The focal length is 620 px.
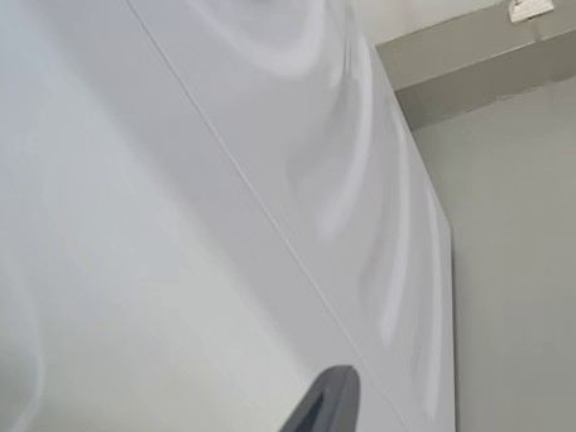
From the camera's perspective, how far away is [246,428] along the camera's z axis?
1.023 ft

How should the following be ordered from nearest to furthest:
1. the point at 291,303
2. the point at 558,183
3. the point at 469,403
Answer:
the point at 291,303, the point at 469,403, the point at 558,183

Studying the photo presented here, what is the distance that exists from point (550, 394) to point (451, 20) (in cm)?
61.6

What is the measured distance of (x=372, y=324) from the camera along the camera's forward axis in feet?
1.158

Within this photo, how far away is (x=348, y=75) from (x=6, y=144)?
0.254 m

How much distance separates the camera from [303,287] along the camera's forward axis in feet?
0.974

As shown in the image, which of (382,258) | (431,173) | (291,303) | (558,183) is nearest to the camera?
(291,303)

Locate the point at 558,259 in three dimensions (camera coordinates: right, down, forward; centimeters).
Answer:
(24.0, 3.6, 52.3)

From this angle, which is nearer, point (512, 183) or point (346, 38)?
point (346, 38)

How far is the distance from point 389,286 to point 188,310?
16.8cm

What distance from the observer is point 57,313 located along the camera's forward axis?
283 mm

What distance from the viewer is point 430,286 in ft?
1.597

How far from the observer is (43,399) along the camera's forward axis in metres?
0.322

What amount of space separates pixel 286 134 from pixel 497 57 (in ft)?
1.700

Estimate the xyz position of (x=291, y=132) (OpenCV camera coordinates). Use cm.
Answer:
(0.3, -4.3, 33.3)

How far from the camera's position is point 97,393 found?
0.311 metres

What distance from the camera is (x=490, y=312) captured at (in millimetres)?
521

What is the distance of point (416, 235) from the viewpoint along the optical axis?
491 millimetres

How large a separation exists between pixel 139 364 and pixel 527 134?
54.6 centimetres

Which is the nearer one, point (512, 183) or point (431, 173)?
point (512, 183)

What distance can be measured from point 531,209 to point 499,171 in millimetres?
86

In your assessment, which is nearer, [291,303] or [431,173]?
[291,303]

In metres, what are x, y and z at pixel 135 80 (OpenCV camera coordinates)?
(-0.048, -0.045, 0.235)
